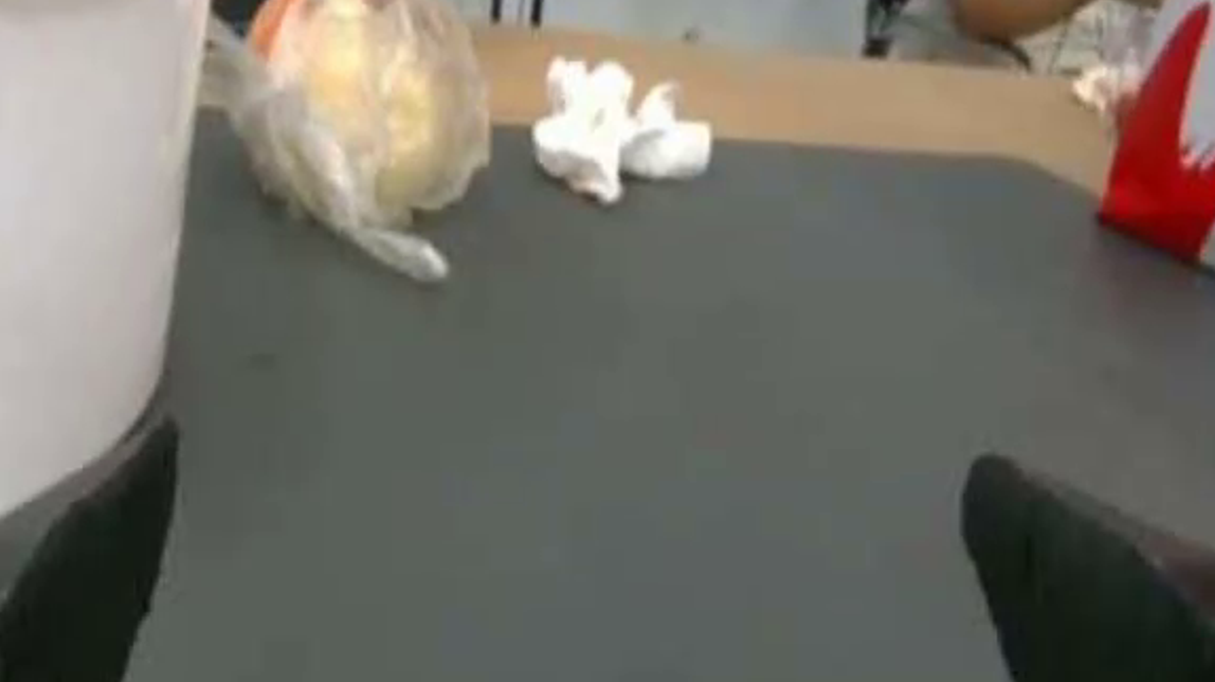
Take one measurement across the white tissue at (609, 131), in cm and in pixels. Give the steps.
Actual span: about 7.8 cm
Edges: (544, 116), (709, 156)
Span in pixels = sqrt((709 - 544)^2 + (156 - 116)^2) = 170 px
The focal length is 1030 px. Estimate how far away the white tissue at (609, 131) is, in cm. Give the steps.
Distance = focal length * actual span / span in pixels = 1030 * 7.8 / 170 = 47.3 cm
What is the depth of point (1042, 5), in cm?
183.1
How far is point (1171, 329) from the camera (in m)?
0.41
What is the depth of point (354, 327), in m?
0.31
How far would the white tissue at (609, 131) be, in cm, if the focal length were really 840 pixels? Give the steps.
Distance = focal length * actual span / span in pixels = 840 * 7.8 / 170 = 38.5 cm
